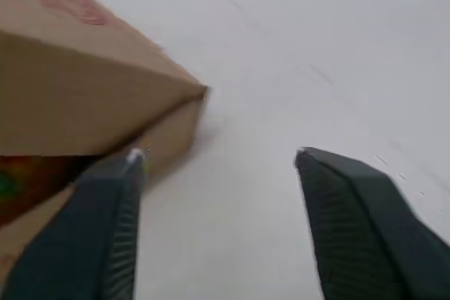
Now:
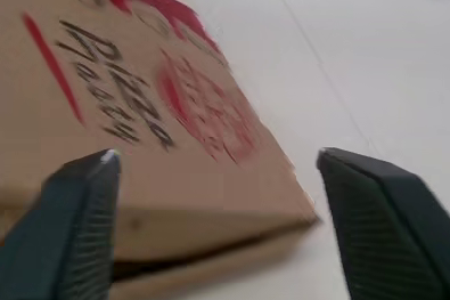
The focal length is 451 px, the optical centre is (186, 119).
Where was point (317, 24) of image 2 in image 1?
out of view
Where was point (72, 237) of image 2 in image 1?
on the gripper
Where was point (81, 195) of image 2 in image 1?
on the gripper
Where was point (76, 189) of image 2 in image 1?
on the gripper
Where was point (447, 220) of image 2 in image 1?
on the gripper
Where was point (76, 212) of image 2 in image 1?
on the gripper
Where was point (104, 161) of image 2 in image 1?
on the gripper
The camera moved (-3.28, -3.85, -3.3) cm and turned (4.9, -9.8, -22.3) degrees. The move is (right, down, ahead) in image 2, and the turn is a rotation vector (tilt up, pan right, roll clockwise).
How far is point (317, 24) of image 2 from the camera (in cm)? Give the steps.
Match in image 1: out of view, so can't triangulate
Estimated depth ≈ 44.2 cm
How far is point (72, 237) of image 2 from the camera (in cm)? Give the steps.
Match in image 1: it moves with the camera, so can't triangulate
Estimated depth ≈ 6.5 cm
